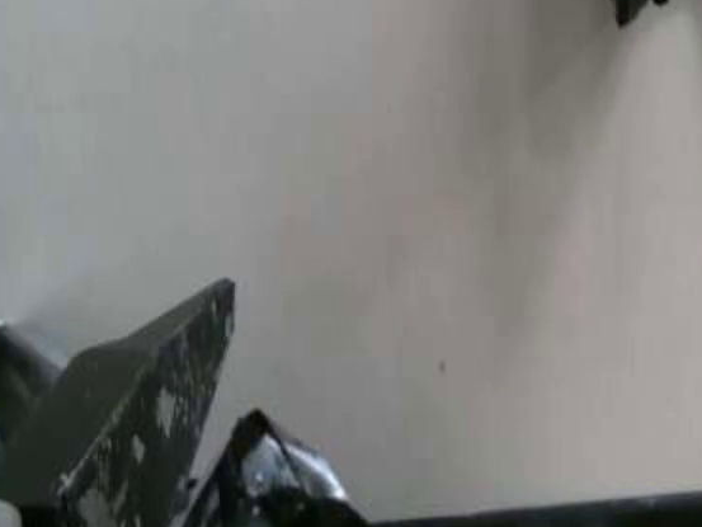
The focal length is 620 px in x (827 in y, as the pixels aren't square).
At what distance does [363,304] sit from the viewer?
0.471 meters

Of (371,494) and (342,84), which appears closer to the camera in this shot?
(342,84)

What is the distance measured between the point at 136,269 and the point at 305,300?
0.412ft

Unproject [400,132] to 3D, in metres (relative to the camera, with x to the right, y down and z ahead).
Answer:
(0.035, -0.066, 0.422)

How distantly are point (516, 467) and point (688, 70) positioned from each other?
0.270 metres

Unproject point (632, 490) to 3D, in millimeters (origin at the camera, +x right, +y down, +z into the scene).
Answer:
(241, 146, 502)

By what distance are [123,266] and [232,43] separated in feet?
0.516

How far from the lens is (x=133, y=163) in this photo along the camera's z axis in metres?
0.457

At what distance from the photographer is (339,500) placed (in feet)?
1.246

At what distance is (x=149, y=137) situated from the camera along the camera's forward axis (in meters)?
0.448

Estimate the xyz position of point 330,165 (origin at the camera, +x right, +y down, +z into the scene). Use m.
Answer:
(-0.012, -0.050, 0.436)

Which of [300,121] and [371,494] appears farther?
[371,494]

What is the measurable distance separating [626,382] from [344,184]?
250mm

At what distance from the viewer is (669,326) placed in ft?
1.464

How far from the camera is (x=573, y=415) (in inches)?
19.09

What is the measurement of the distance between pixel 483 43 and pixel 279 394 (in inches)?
10.13

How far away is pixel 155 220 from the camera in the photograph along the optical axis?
1.539ft

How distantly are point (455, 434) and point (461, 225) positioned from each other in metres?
0.142

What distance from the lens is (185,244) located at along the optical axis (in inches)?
18.64

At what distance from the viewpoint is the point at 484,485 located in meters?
0.518

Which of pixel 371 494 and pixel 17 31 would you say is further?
pixel 371 494
